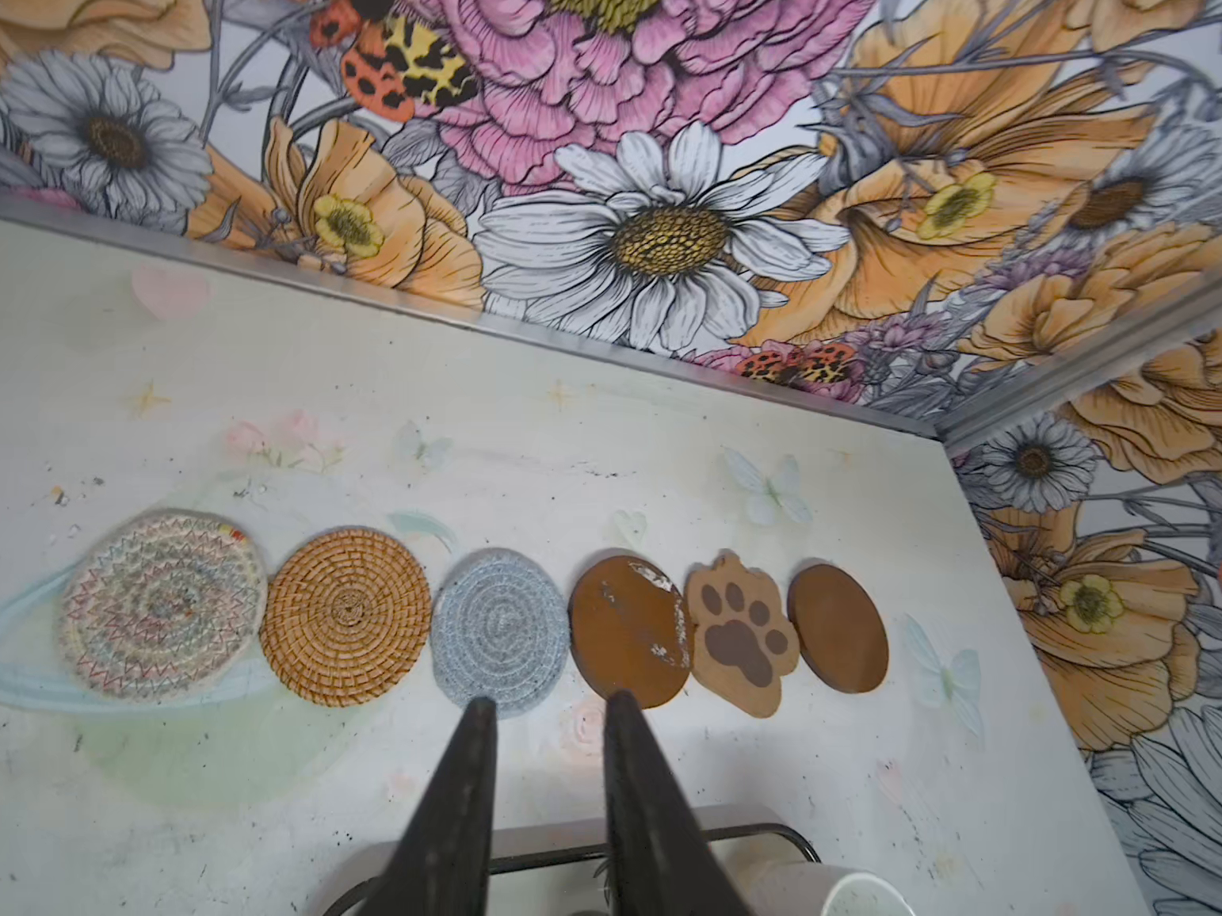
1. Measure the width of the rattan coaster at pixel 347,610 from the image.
~10.6 cm
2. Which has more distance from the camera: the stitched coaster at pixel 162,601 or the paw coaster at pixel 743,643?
the paw coaster
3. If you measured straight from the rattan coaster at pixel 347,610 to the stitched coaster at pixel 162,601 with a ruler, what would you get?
~10.6 cm
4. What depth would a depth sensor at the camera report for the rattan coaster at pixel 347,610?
~36.1 cm
